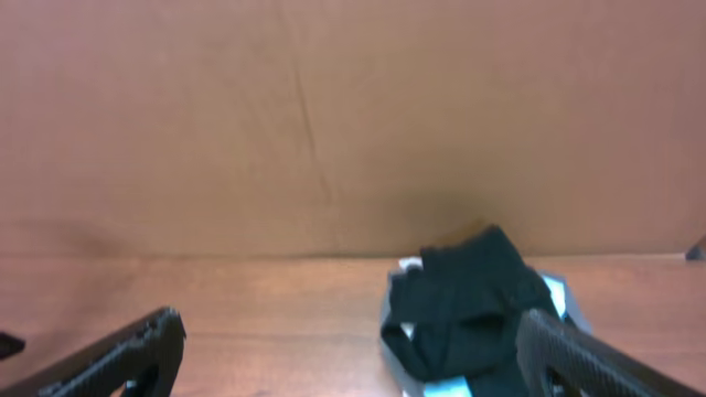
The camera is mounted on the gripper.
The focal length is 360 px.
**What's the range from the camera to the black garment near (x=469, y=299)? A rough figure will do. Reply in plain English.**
Looking through the camera, the black garment near (x=469, y=299) is about 44 centimeters away.

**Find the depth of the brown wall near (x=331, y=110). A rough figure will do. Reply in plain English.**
From the lens, the brown wall near (x=331, y=110) is about 47 centimeters away.

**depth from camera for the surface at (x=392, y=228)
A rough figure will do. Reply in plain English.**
The distance from the camera to the surface at (x=392, y=228) comes out to 66 centimeters.

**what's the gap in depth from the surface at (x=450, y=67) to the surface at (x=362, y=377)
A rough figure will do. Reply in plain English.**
From the viewpoint, the surface at (x=362, y=377) is farther than the surface at (x=450, y=67) by approximately 16 centimeters.

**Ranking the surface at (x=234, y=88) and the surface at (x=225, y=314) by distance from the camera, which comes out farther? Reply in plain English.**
Of the surface at (x=234, y=88) and the surface at (x=225, y=314), the one sitting further away is the surface at (x=225, y=314).

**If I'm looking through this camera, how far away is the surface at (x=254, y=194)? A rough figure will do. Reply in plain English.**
From the lens, the surface at (x=254, y=194) is about 60 centimeters away.

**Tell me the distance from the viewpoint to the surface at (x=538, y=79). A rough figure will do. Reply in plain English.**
The camera is separated from the surface at (x=538, y=79) by 42 centimeters.

